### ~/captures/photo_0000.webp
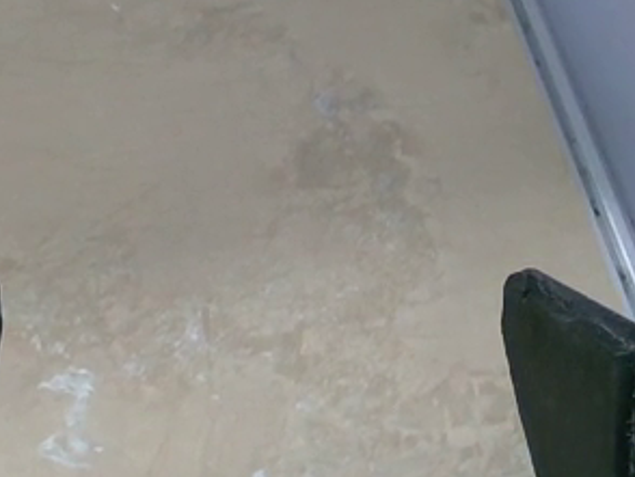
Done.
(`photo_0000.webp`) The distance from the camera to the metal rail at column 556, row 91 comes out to 61.7 cm.
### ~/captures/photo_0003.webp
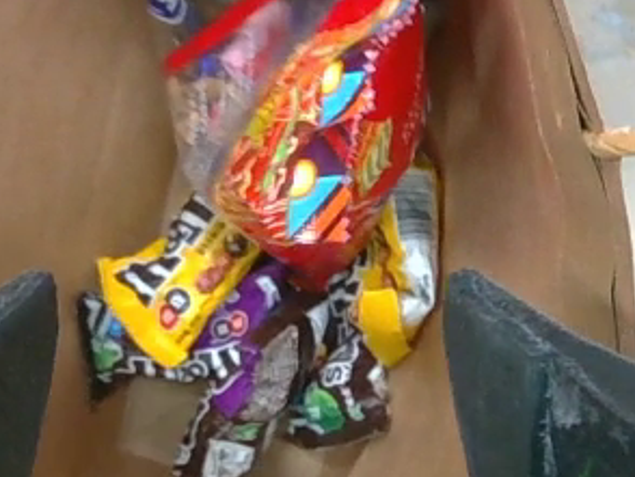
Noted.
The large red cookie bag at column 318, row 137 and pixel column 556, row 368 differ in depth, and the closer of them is pixel column 556, row 368.
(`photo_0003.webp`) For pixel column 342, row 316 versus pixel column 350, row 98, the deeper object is pixel column 342, row 316.
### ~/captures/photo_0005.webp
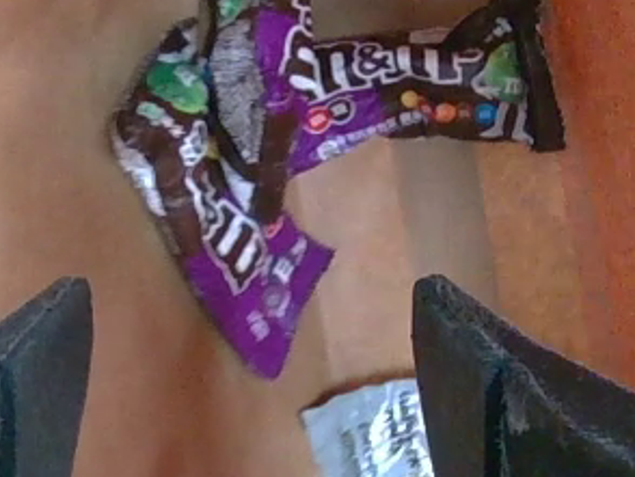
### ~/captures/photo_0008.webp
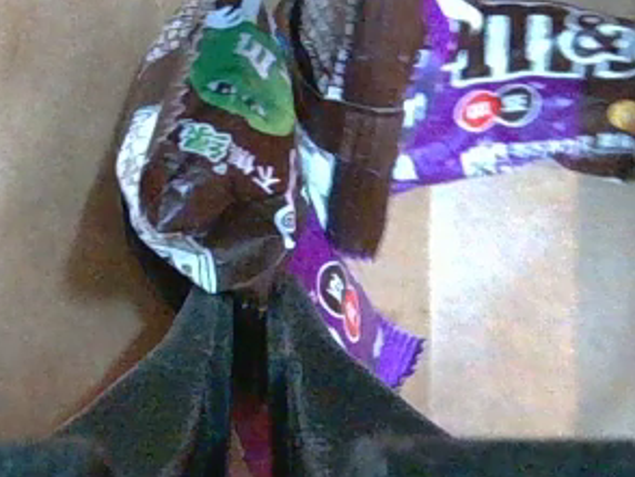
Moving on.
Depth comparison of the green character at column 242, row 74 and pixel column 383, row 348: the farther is pixel column 383, row 348.
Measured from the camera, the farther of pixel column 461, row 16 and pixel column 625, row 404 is pixel column 625, row 404.
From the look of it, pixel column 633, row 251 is 23.4 cm from the camera.
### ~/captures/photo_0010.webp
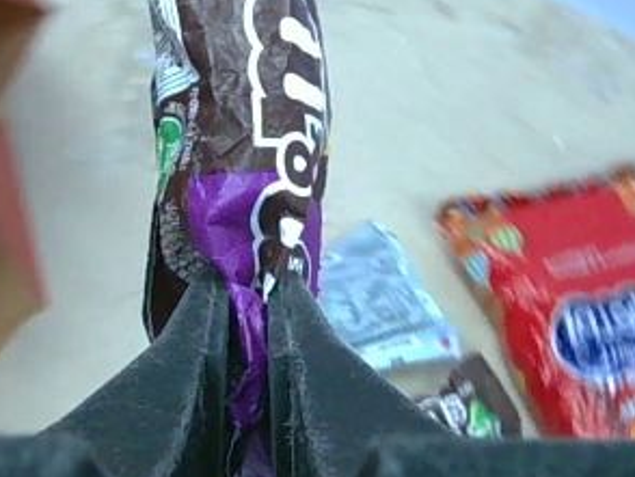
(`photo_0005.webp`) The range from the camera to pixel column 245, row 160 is 29.3 cm.
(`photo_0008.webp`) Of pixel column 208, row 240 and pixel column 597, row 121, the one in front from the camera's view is pixel column 208, row 240.
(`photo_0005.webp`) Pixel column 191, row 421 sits 29.2 cm from the camera.
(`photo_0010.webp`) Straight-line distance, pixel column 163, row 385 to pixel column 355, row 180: 46.6 cm.
